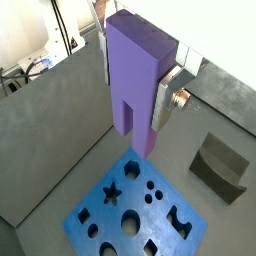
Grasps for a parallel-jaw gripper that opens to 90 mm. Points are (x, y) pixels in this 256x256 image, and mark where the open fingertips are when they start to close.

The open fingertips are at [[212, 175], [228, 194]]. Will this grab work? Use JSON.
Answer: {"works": false, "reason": "too_narrow"}

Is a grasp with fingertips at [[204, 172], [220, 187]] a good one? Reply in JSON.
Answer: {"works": false, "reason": "too_narrow"}

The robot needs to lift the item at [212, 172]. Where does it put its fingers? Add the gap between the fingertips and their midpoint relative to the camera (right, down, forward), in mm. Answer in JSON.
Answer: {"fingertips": [[217, 194], [225, 176]], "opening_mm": 52, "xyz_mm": [248, 109, 399]}

